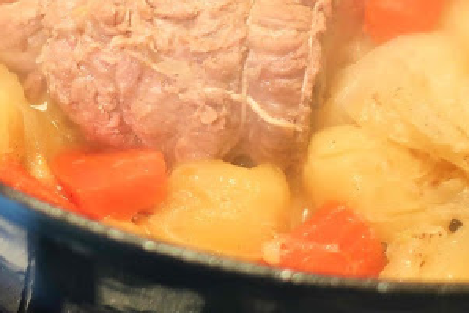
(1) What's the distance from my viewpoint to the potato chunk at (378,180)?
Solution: 42.0 cm
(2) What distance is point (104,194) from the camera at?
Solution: 42.1 cm
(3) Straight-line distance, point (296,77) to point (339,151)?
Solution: 2.8 cm
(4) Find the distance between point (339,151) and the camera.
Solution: 42.8 cm
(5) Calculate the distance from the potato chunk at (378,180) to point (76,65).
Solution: 10.6 cm
